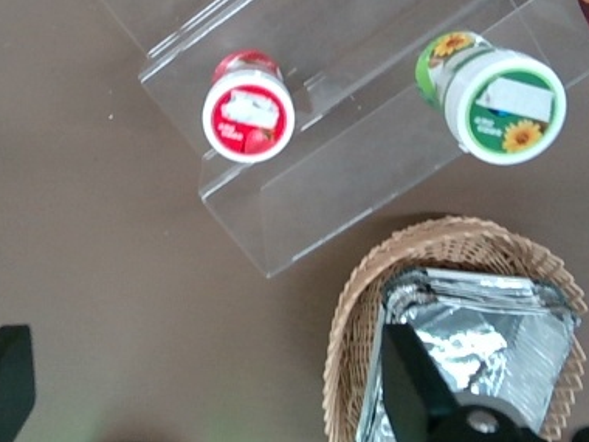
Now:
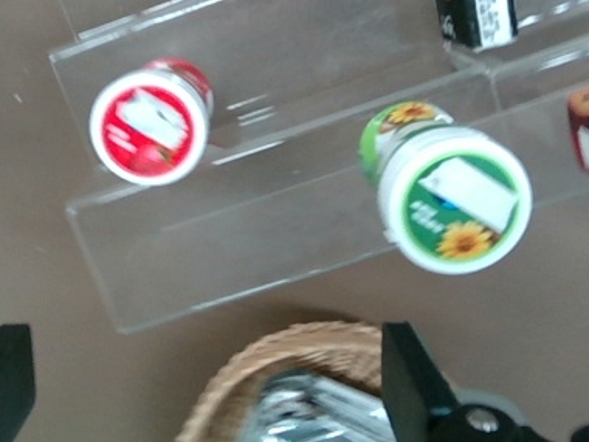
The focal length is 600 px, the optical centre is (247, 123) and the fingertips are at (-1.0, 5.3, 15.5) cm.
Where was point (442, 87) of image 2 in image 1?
[470, 13]
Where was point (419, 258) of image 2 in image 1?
[490, 157]
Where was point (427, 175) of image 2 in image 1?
[480, 96]
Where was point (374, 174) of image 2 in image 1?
[436, 102]
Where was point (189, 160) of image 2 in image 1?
[287, 132]
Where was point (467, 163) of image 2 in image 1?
[508, 79]
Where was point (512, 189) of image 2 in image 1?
[548, 88]
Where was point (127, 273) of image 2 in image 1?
[259, 232]
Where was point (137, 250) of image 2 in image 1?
[261, 212]
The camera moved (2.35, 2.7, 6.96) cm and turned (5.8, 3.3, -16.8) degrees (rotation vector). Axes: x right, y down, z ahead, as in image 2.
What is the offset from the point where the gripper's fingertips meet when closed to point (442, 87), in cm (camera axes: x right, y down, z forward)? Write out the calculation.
Same point in image 1: (470, 13)
Lens distortion: small
Without the rotation = (470, 13) rotated by (-5.8, -3.3, 16.8) degrees = (443, 137)
Disparity in y = 137 - 87 = 50 px
Pixels from centre = 137 - 123 = 14 px
Depth = (focal length * move down - pixels from centre * move ahead) / disparity = (600 * 2.7 - 14 * 6.96) / 50 = (1620 - 97.44) / 50 = 1522.56 / 50 = 30.5 cm
Right of the camera = (x - centre x) * depth / focal length = (442 - 247) * 30.5 / 600 = 9.9 cm
Down from the camera = (y - centre y) * depth / focal length = (87 - 123) * 30.5 / 600 = -1.8 cm
Offset = (right, down, depth) - fingertips = (9.9, -1.8, 30.5) - (-1.0, 5.3, 15.5) = (10.9, -7.1, 15.0) cm
Between the fingers? no
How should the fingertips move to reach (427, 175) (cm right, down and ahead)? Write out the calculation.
Same point in image 1: (480, 96)
Lens distortion: small
Without the rotation = (480, 96) rotated by (-5.8, -3.3, 16.8) degrees = (432, 218)
Disparity in y = 218 - 175 = 43 px
Pixels from centre = 218 - 123 = 95 px
Depth = (focal length * move down - pixels from centre * move ahead) / disparity = (600 * 2.7 - 95 * 6.96) / 43 = (1620 - 661.2) / 43 = 958.8 / 43 = 22.3 cm
Right of the camera = (x - centre x) * depth / focal length = (427 - 247) * 22.3 / 600 = 6.7 cm
Down from the camera = (y - centre y) * depth / focal length = (175 - 123) * 22.3 / 600 = 1.9 cm
Offset = (right, down, depth) - fingertips = (6.7, 1.9, 22.3) - (-1.0, 5.3, 15.5) = (7.7, -3.4, 6.8) cm
Between the fingers? no
